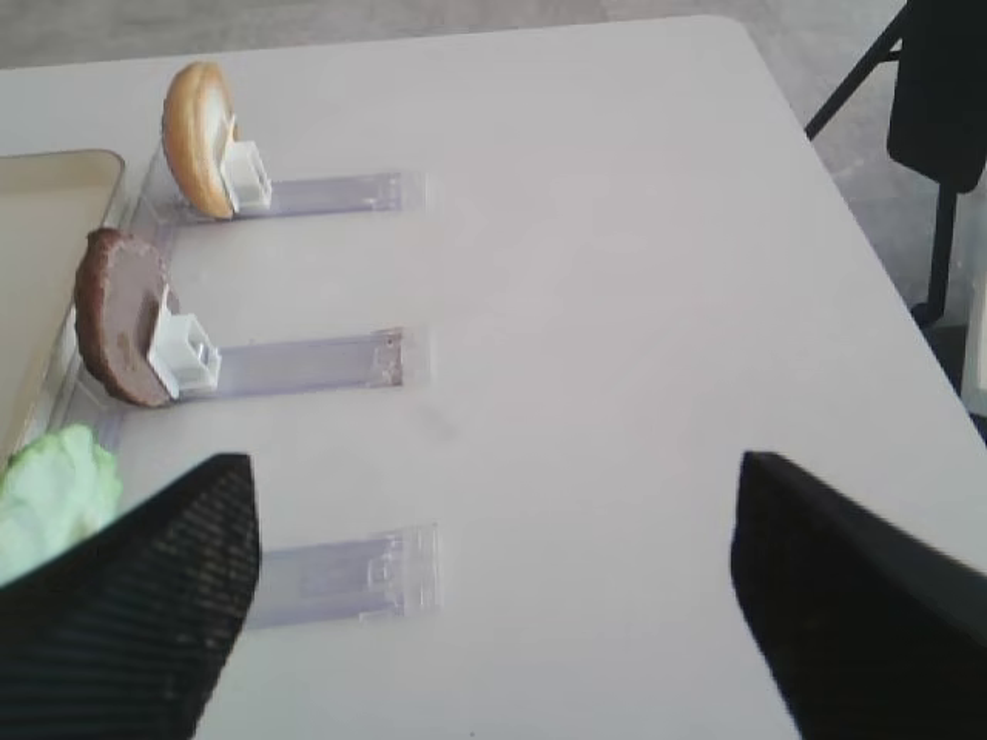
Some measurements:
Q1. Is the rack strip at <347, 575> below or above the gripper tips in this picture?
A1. below

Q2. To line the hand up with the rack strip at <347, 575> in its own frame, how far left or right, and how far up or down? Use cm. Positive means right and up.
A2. -6.6, -15.4

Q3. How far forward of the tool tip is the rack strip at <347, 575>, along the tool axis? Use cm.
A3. 17.4

